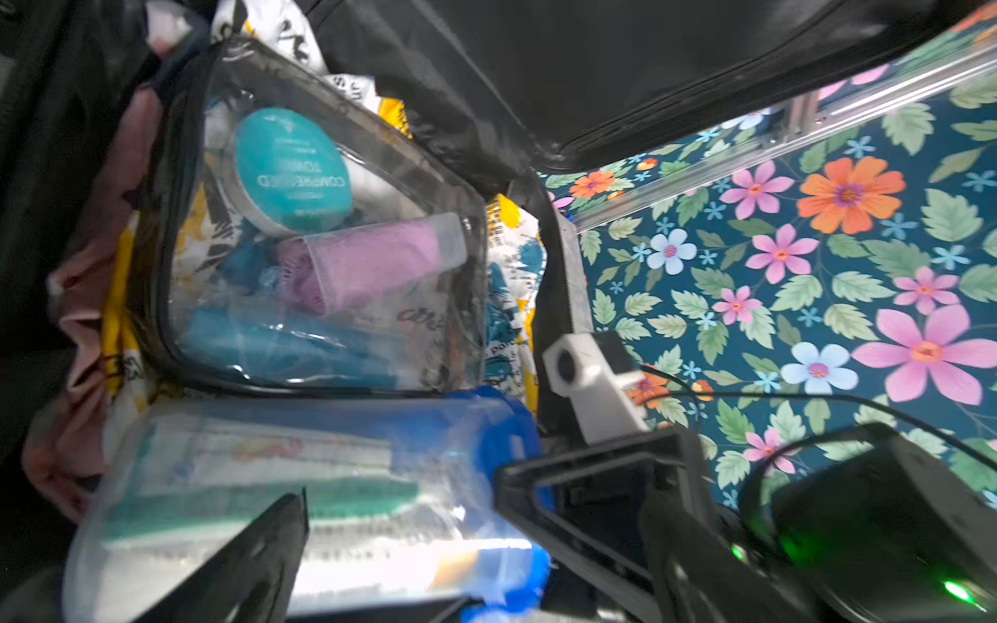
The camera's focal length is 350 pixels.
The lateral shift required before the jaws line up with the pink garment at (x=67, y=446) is 0.13m to the left.
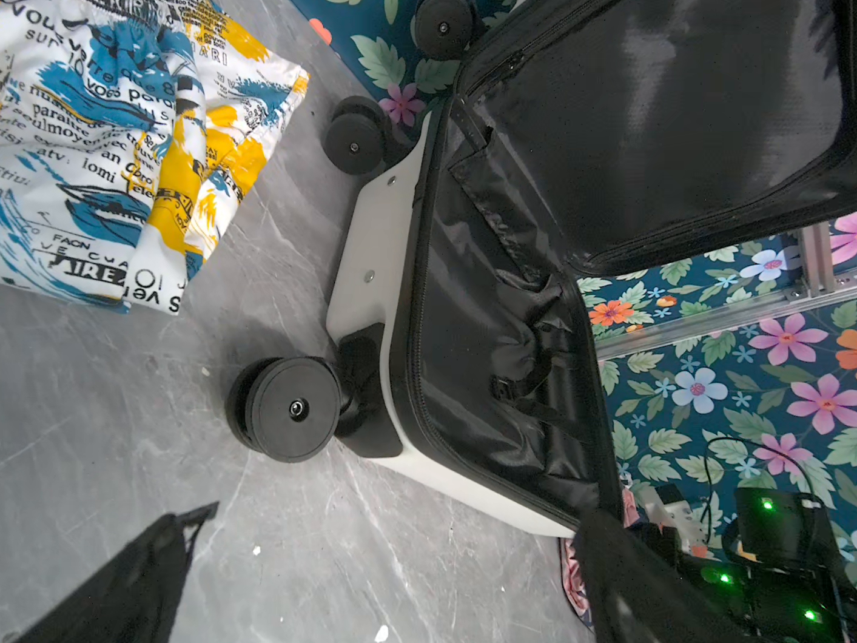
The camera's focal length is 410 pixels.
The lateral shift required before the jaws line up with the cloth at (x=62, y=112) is 0.17m to the left.
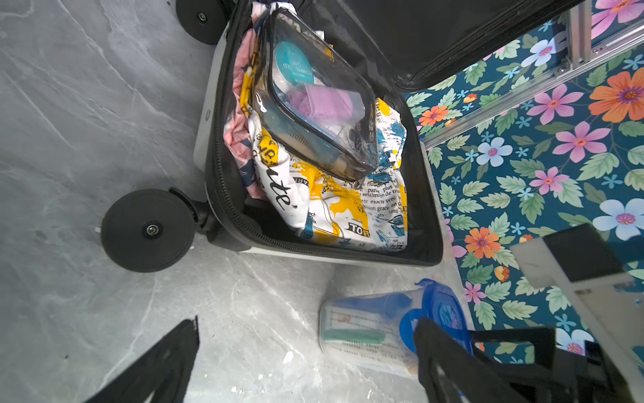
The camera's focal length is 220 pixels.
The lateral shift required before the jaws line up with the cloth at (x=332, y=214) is 0.03m to the right.
